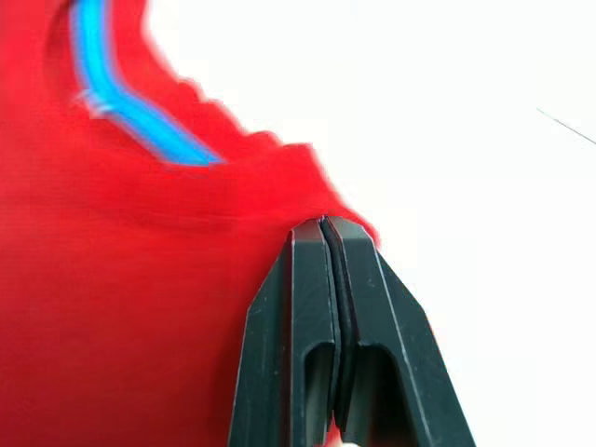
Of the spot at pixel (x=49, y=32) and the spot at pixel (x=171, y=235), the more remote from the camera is the spot at pixel (x=49, y=32).
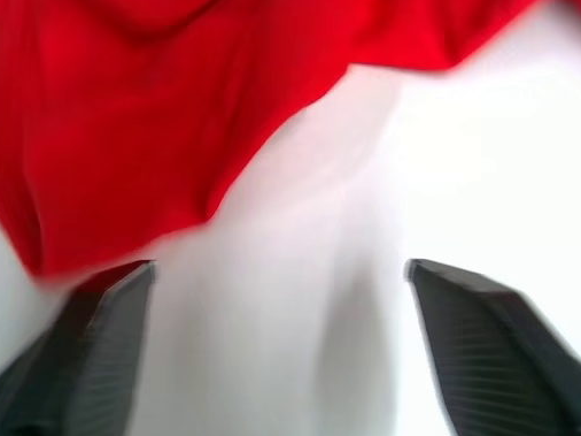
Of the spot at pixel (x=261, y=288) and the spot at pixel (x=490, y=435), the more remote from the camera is the spot at pixel (x=261, y=288).
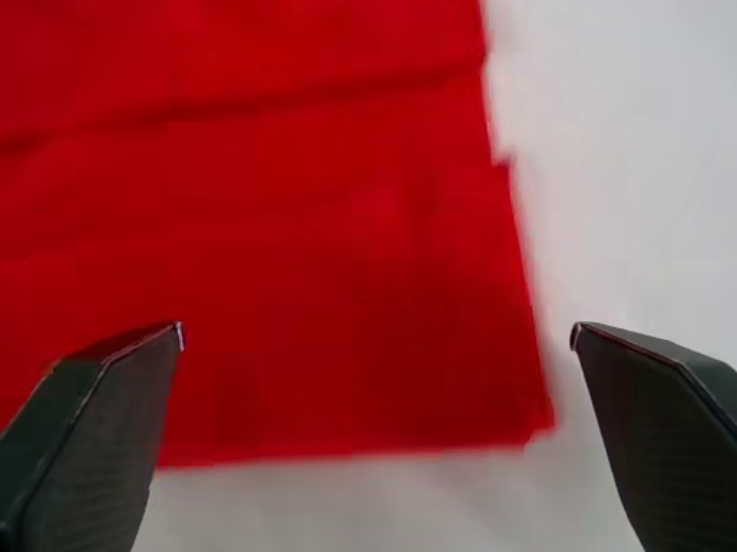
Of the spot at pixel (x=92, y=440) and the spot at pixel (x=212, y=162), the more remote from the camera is the spot at pixel (x=212, y=162).
